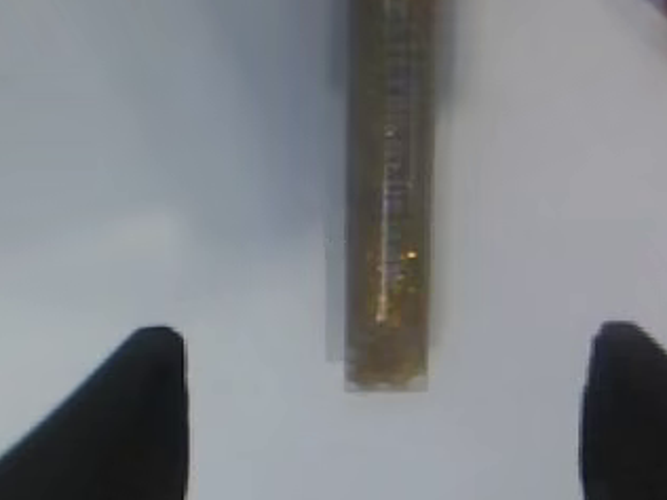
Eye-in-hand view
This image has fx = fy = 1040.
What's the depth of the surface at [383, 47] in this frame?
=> ~15.1 centimeters
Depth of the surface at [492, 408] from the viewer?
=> ~18.9 centimeters
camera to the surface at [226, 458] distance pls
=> ~19.1 centimeters
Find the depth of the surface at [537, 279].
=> ~18.0 centimeters
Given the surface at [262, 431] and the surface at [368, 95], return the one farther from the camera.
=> The surface at [262, 431]
